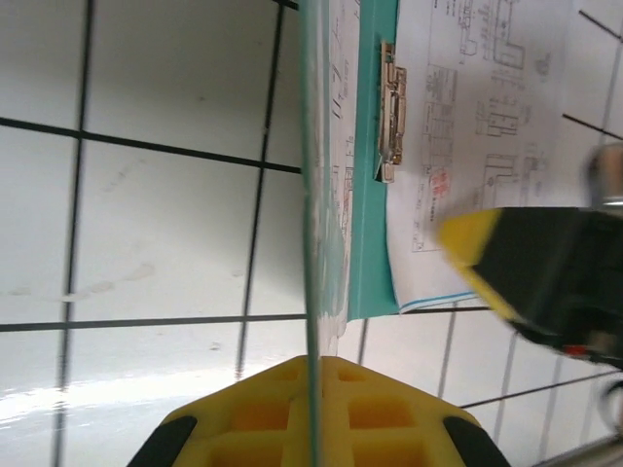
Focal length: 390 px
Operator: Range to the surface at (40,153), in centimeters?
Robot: About 18.6 centimeters from the camera.
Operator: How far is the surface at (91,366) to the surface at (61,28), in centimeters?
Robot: Best guess: 17.3 centimeters.
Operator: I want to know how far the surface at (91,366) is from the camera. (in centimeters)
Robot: It's about 21.0 centimeters away.
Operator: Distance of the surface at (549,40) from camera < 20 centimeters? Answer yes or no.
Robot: no
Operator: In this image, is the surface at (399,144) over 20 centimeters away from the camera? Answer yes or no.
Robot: yes
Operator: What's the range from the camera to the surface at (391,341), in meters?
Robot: Close to 0.317 meters.
